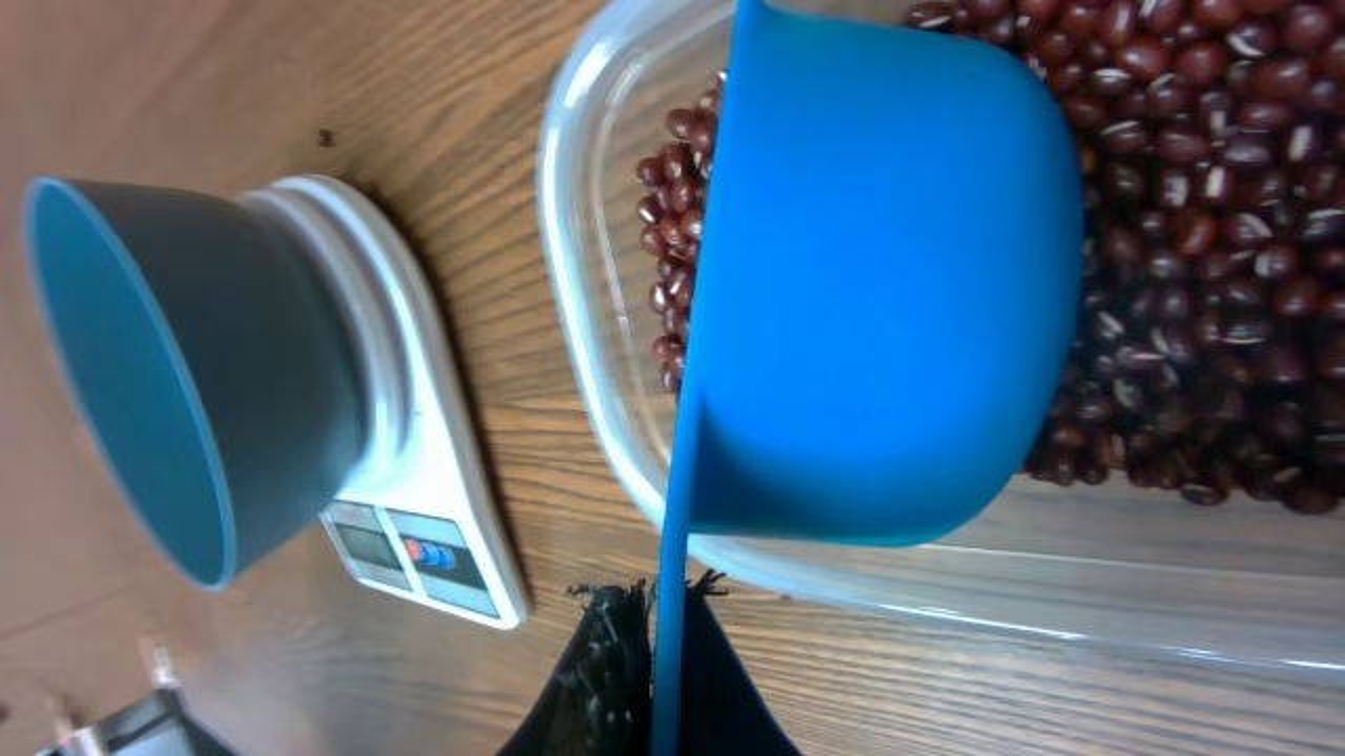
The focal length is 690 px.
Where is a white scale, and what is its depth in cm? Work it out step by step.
Pixel: (412, 526)
Opposite edges: (308, 178), (439, 610)
Apparent size = √((439 - 308)² + (610 - 178)²) = 451 px
Actual size ≈ 21.6 cm
Depth = focal length × actual size / apparent size = 690 × 21.6 / 451 = 33.0 cm
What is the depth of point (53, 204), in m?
0.257
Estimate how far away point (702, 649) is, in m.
0.072
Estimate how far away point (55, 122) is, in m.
0.537
